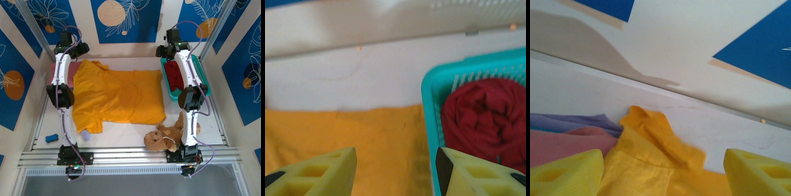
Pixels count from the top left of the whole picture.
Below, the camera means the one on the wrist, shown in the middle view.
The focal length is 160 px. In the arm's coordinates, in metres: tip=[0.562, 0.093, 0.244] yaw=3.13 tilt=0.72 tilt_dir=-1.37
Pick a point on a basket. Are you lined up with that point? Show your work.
Basket: at (432, 106)
Going straight down, the gripper lands at: (417, 142)
Error right in the image ≈ 0.026 m
Error up in the image ≈ 0.050 m
Image right, in the arm's axes = (cos(yaw), sin(yaw)) = (cos(3.13), sin(3.13)) = (-1.000, 0.012)
Image up, in the arm's axes = (-sin(yaw), cos(yaw)) = (-0.012, -1.000)
Move = error right · image right + error up · image up = 0.026 · (-1.000, 0.012) + 0.050 · (-0.012, -1.000) = (-0.027, -0.050) m
New position = tip + move = (0.562, 0.093) + (-0.027, -0.050) = (0.535, 0.043) m
Length of the move = √((-0.027)² + (-0.050)²) = 0.057 m
Lined up (within 0.02 m)? 0.057 ≥ 0.02, so no
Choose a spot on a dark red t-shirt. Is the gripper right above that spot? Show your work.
Dark red t-shirt: at (485, 118)
Going straight down, the gripper lands at: (417, 142)
Error right in the image ≈ 0.103 m
Error up in the image ≈ 0.037 m
Image right, in the arm's axes = (cos(yaw), sin(yaw)) = (cos(3.13), sin(3.13)) = (-1.000, 0.012)
Image up, in the arm's axes = (-sin(yaw), cos(yaw)) = (-0.012, -1.000)
Move = error right · image right + error up · image up = 0.103 · (-1.000, 0.012) + 0.037 · (-0.012, -1.000) = (-0.103, -0.036) m
New position = tip + move = (0.562, 0.093) + (-0.103, -0.036) = (0.459, 0.057) m
Length of the move = √((-0.103)² + (-0.036)²) = 0.109 m
Lined up (within 0.02 m)? 0.109 ≥ 0.02, so no
